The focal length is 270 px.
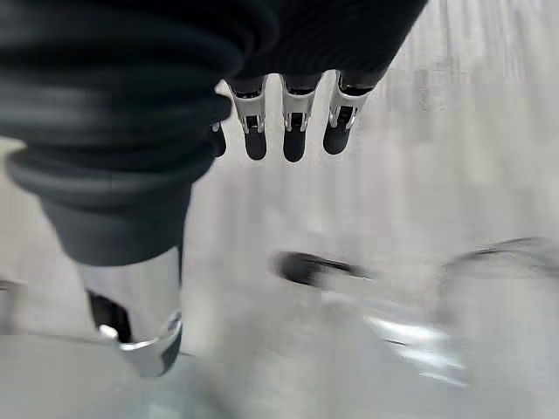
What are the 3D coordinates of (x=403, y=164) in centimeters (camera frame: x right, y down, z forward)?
(31.8, -13.5, 64.2)

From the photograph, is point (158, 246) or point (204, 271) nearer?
point (158, 246)

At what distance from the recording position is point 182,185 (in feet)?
0.216

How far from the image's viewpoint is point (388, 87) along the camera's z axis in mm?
683

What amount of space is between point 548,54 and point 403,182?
482mm

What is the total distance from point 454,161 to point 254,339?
1.954 ft

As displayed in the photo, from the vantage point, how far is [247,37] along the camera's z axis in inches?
2.45

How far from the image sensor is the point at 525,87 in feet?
2.091

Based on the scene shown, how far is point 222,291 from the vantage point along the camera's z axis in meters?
0.622

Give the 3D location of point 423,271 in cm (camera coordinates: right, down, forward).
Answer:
(33.0, 10.3, 58.4)

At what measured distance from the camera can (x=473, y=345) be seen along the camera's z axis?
52.9cm

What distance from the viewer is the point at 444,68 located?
673mm

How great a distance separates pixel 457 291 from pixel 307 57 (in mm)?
638

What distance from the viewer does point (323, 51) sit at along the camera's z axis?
0.272 ft

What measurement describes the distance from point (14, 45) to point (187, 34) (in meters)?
0.026

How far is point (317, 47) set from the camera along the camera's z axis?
0.265 ft

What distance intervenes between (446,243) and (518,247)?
0.139 metres

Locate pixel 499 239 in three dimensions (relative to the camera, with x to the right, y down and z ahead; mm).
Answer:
(487, 36, 580)

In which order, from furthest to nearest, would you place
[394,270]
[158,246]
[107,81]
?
[394,270], [158,246], [107,81]

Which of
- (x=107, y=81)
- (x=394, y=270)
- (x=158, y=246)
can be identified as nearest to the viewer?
(x=107, y=81)

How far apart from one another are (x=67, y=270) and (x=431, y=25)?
1098mm

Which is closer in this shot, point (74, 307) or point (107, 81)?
point (107, 81)
